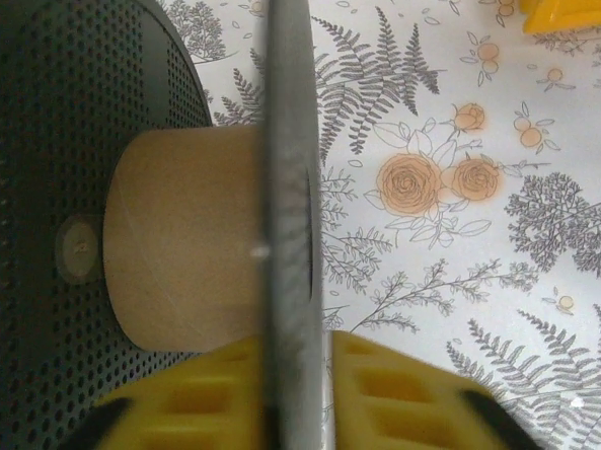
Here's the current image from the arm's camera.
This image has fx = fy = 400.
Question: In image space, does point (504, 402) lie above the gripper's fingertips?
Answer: no

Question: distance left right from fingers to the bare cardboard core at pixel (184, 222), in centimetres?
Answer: left by 3.4

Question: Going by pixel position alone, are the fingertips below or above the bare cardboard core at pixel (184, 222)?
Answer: below

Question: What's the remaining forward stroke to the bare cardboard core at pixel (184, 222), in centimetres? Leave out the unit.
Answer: 3.7

